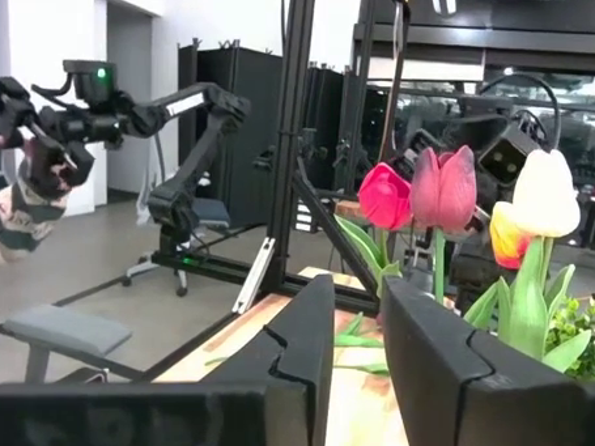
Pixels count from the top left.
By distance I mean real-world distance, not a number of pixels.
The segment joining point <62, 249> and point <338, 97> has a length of 2.55 m.
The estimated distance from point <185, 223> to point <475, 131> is 0.61 m.
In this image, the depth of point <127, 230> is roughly 4.04 m.
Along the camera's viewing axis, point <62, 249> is 3.42 m out.
